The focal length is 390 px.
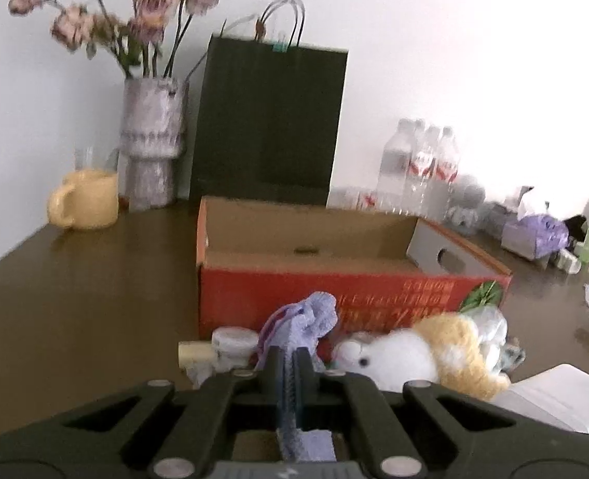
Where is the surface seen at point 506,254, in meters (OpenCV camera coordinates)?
(0.443, 0.026, 0.722)

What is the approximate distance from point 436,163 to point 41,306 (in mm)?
771

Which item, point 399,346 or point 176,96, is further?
point 176,96

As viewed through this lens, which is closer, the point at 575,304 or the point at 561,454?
the point at 561,454

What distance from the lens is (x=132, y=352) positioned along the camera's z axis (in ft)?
0.973

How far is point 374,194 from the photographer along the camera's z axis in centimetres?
77.2

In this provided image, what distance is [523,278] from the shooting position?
601mm

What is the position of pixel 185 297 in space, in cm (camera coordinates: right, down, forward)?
(-11.6, 6.1, 39.9)

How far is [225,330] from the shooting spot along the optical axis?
30.5cm

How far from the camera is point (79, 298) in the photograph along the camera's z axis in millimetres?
359

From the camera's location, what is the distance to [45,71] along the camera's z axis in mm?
678

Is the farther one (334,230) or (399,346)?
(334,230)

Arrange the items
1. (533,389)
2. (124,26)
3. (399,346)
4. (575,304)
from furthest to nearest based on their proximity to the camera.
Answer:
(124,26) > (575,304) > (399,346) > (533,389)

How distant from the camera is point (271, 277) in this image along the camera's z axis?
29.8 cm

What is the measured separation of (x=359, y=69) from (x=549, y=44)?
1.851 ft

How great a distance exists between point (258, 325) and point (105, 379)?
0.132 metres

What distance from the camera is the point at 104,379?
258 mm

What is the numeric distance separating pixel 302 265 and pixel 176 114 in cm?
37.8

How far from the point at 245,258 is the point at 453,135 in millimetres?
566

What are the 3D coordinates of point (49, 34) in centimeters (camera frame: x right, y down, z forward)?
(-54.3, -46.9, 65.0)

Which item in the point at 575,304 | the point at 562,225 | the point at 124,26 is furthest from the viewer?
the point at 562,225

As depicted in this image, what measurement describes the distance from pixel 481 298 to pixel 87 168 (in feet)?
2.131

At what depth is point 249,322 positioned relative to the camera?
1.015 feet
